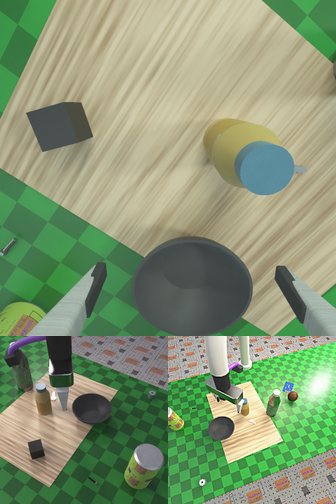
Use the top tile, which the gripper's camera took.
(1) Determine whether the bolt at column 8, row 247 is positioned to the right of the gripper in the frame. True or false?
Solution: False
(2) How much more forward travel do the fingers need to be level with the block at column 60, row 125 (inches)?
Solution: 3in
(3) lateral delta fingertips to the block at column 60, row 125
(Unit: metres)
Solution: Left 0.11m
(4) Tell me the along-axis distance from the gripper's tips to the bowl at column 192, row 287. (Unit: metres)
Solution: 0.11m
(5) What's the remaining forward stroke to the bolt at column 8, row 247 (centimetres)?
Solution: 11cm
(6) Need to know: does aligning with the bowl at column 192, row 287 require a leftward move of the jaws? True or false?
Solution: False
